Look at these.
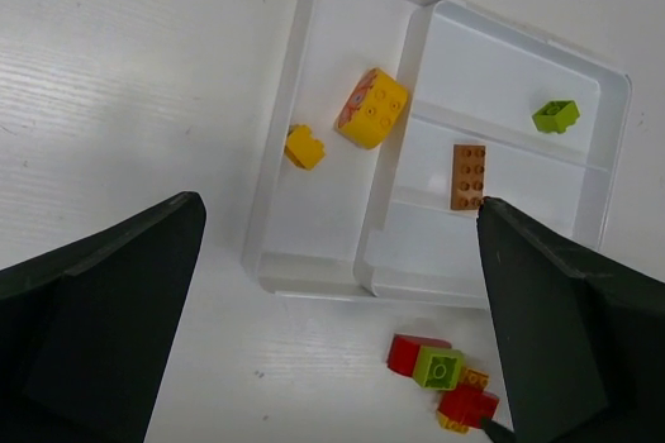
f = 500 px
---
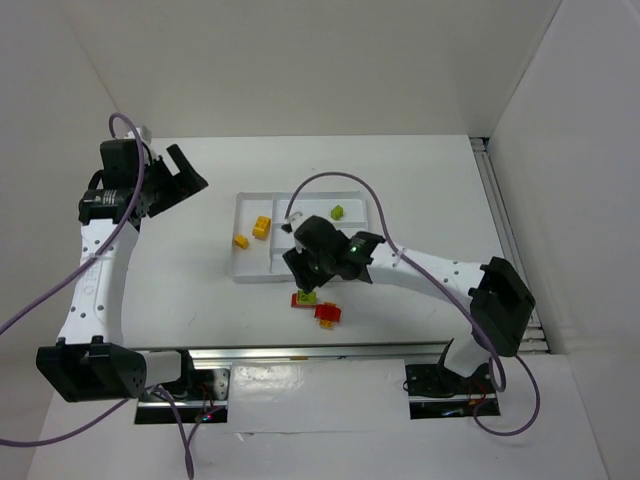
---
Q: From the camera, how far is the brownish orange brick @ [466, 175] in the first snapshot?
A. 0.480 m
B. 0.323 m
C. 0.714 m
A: A
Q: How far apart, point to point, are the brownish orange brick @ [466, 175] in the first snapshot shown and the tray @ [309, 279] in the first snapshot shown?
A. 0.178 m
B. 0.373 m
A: A
